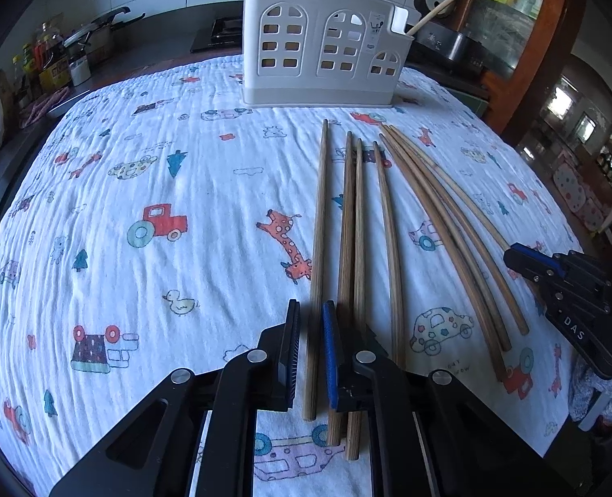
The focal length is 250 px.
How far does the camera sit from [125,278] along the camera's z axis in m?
0.122

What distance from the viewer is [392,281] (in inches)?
5.51

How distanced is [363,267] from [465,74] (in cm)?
110.1

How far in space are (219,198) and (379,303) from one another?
0.123 m

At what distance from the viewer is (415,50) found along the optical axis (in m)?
0.758

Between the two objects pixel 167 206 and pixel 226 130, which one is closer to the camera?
pixel 167 206

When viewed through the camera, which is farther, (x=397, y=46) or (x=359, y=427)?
(x=397, y=46)

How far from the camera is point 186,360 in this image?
10.6 centimetres

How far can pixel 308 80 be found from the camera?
0.726 feet

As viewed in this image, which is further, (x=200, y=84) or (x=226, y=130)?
(x=200, y=84)

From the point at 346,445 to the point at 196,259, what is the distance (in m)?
0.130

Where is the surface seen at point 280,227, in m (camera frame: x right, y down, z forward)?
(-0.016, -0.013, 0.154)

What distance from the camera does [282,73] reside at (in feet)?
0.689

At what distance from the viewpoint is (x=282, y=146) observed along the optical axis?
0.649ft

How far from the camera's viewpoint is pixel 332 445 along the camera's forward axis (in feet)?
0.301

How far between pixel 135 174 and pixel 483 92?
117.5 centimetres

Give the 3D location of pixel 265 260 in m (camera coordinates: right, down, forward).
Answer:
(-0.023, 0.007, 0.141)
